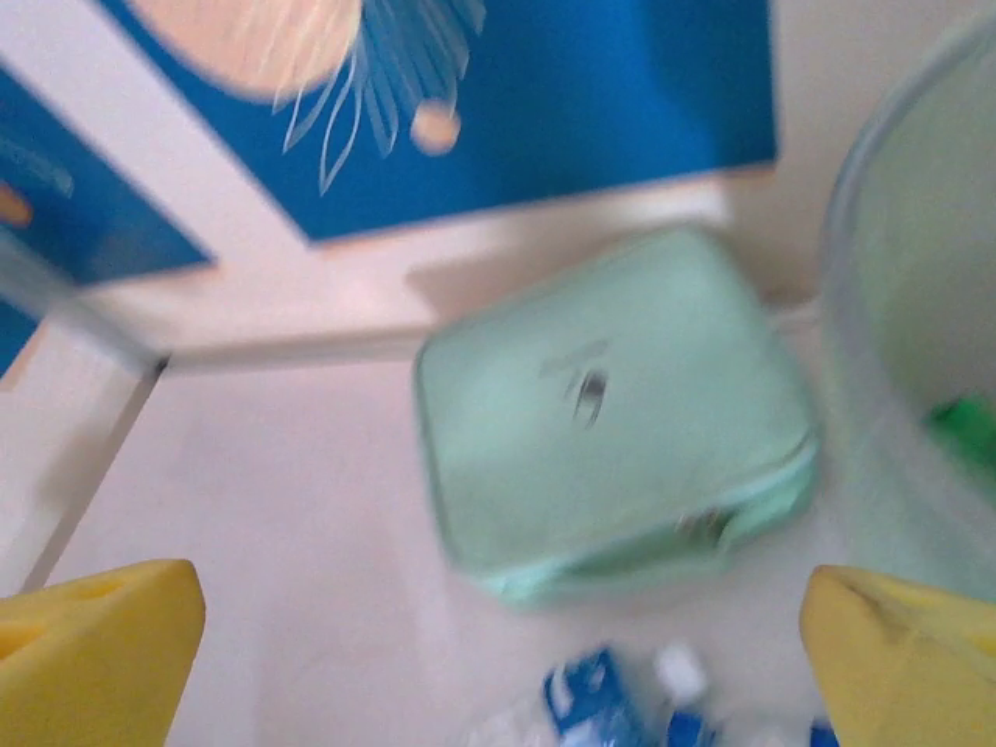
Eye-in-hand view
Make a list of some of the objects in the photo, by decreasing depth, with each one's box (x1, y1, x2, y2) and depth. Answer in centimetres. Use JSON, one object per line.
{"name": "blue poster", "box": [0, 67, 207, 377], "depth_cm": 60.9}
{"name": "blue poster", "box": [101, 0, 777, 240], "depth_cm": 44.8}
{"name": "mint green zippered case", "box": [414, 229, 819, 602], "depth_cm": 40.1}
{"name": "small white cap", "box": [654, 641, 710, 708], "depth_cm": 34.8}
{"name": "blue and white packet", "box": [543, 647, 658, 747], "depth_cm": 34.0}
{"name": "translucent plastic bin", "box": [823, 16, 996, 599], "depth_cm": 24.9}

